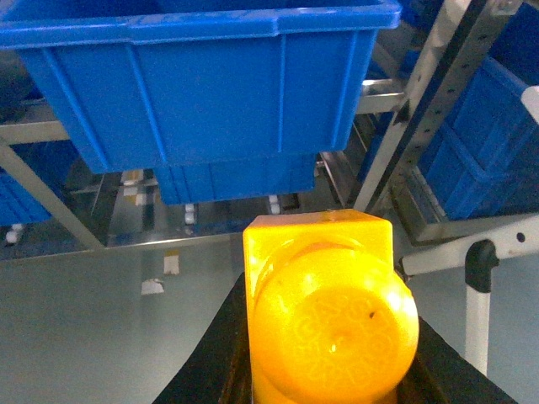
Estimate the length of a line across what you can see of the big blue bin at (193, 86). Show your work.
Actual span ≈ 31.1 cm
Edge pixels: (38, 86), (361, 86)
Span in pixels = 361 - 38 = 323 px
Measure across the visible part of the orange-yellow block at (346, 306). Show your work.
Actual span ≈ 3.5 cm
Edge pixels: (247, 306), (416, 306)
Span in pixels = 416 - 247 = 169 px
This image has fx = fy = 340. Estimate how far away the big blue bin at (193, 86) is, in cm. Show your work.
Depth = focal length × actual span / span in pixels = 340 × 31.1 / 323 = 32.7 cm
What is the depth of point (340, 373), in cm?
6.2
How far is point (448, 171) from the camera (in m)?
0.781
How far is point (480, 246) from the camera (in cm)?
66.1
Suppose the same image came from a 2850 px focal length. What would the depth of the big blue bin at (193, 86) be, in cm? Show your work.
Depth = focal length × actual span / span in pixels = 2850 × 31.1 / 323 = 274.4 cm
